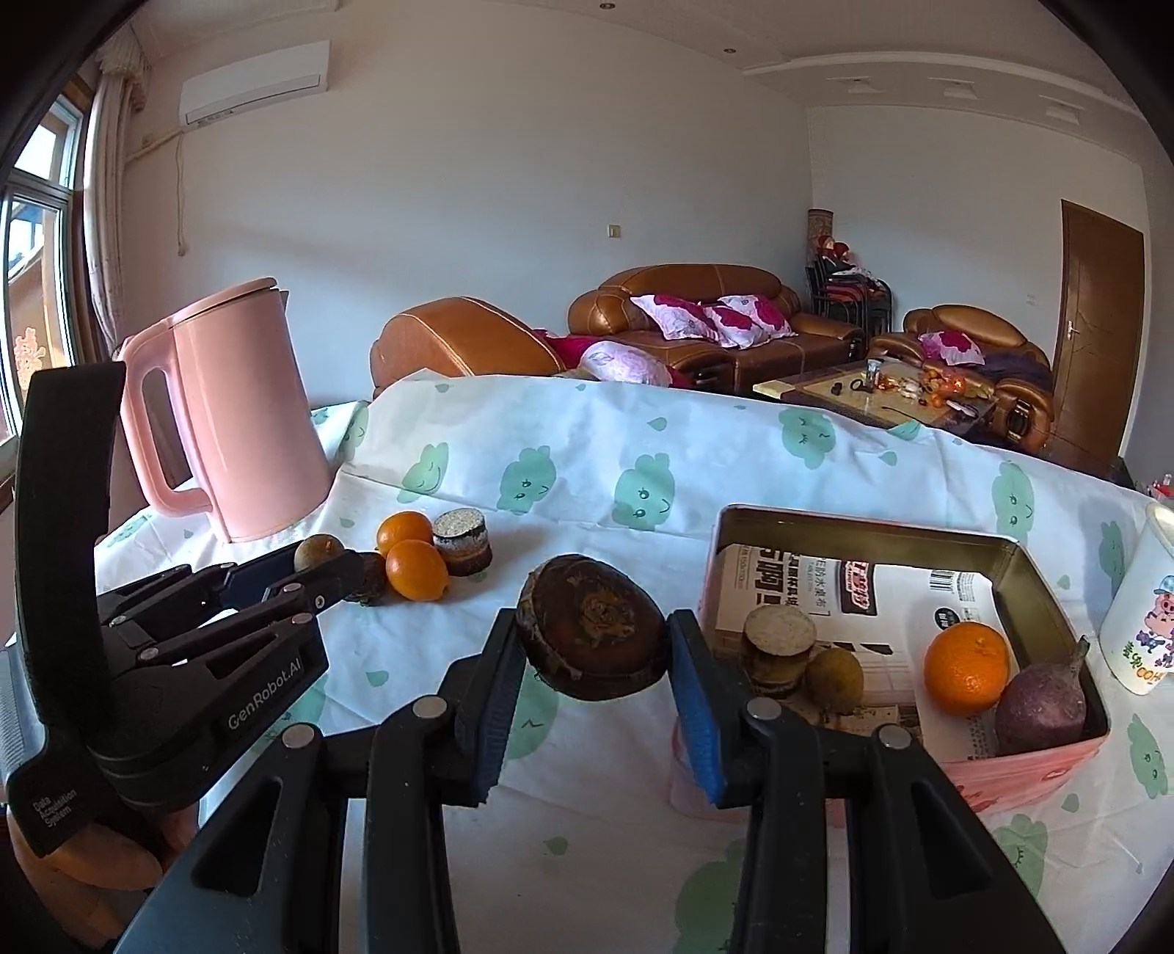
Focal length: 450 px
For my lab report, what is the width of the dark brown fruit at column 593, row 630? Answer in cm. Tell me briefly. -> Roughly 3.5 centimetres.
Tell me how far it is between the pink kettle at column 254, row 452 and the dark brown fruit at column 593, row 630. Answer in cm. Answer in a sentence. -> My estimate is 35.2 centimetres.
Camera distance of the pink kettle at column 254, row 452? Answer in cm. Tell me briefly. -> Roughly 30.0 centimetres from the viewpoint.
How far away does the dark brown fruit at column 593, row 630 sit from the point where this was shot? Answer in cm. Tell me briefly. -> Close to 10.6 centimetres.
